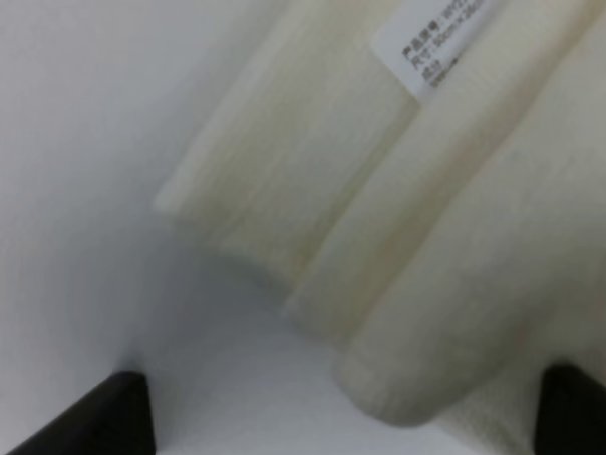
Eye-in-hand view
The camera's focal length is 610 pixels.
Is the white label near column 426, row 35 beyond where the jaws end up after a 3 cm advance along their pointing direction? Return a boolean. False
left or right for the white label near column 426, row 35 Right.
